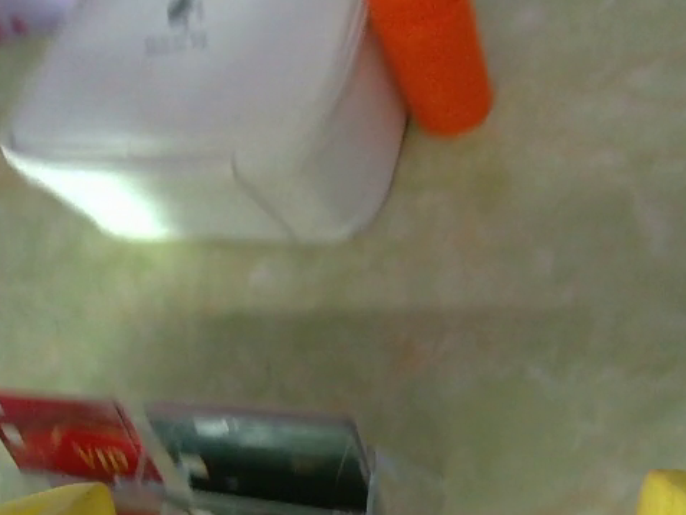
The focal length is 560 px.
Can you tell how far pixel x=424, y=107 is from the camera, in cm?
34.2
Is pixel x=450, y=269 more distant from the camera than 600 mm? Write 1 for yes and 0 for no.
0
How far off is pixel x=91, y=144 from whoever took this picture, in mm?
350
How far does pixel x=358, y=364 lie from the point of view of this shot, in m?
0.313
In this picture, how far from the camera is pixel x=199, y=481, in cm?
22.4
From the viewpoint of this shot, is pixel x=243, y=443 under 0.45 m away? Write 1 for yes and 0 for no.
1
